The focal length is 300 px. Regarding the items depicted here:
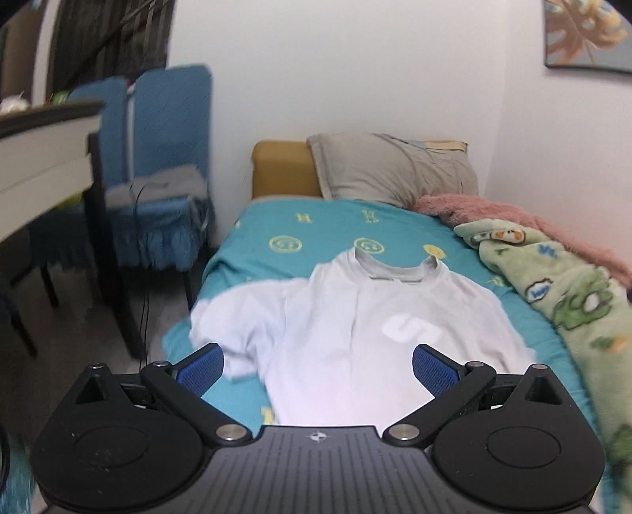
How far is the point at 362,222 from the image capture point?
82.4 cm

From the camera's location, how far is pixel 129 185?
32.67 inches

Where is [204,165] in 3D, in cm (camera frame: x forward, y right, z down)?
(111.1, -47.7, -46.2)

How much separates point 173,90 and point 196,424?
1291 millimetres

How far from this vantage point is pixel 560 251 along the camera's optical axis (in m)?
0.59

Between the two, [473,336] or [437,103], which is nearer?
[473,336]

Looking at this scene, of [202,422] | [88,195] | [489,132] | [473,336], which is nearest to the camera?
[202,422]

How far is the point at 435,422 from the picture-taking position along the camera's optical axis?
6.3 cm

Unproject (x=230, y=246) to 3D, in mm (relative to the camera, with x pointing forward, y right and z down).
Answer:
(621, -190, -65)

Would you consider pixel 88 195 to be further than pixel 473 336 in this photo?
Yes

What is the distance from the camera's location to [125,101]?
0.90 metres

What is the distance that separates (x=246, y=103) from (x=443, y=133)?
0.85 m

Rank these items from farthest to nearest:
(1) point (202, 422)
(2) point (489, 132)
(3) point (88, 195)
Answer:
(2) point (489, 132), (3) point (88, 195), (1) point (202, 422)

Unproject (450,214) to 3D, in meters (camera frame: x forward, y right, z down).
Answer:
(0.898, 0.440, -0.205)

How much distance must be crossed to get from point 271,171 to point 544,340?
99.2 centimetres

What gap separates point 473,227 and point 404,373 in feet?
1.92

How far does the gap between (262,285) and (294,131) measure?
855 millimetres

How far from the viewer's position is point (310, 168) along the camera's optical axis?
101.6 cm

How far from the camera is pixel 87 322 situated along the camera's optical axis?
857mm

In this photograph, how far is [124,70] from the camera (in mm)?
893

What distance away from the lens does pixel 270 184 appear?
1.04 meters

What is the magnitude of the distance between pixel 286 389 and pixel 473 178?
1.15 metres

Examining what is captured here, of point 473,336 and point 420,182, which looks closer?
point 473,336
